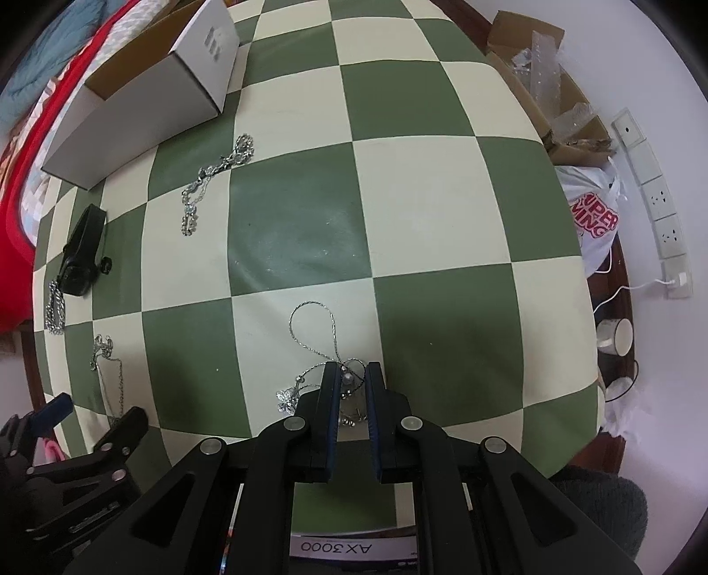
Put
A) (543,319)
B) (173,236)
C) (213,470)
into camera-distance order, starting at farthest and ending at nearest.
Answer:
1. (173,236)
2. (543,319)
3. (213,470)

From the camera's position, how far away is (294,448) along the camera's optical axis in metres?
0.067

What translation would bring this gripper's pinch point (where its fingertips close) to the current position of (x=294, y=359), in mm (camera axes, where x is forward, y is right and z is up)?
(1, -30, 7)

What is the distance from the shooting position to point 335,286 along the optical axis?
0.428ft

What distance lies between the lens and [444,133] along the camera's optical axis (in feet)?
0.429

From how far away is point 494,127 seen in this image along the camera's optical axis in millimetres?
129

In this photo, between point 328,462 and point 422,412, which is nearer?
point 328,462

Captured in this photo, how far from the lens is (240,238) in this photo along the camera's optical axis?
13.6 centimetres

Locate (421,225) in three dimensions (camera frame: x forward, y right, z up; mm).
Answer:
(129, 35, 37)

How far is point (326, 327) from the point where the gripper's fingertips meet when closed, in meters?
0.027

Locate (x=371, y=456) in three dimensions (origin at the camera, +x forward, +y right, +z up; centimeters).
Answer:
(12.4, 1.0, -8.0)

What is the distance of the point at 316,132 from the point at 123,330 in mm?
184

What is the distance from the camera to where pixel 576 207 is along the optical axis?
0.370m

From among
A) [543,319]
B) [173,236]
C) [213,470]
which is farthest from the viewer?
[173,236]

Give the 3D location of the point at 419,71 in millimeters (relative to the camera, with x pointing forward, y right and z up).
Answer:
(135, 46, 158)

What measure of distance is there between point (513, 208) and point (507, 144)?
0.045 m

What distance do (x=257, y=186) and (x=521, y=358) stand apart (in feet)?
0.560

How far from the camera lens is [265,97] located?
5.59 inches

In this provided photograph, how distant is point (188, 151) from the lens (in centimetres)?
14.4

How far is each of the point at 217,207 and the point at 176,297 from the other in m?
0.059

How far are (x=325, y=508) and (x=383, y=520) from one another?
1.36 inches

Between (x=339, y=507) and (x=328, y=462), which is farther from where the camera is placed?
(x=339, y=507)

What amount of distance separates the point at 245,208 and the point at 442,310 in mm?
117

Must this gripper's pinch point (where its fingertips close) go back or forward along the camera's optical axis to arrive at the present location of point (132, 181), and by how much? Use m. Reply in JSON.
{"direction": "forward", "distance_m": 0.020}

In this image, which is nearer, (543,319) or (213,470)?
(213,470)

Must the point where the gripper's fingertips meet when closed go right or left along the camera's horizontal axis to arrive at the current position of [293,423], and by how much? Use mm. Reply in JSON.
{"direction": "left", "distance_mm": 18}

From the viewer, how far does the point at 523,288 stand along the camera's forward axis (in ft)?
0.402
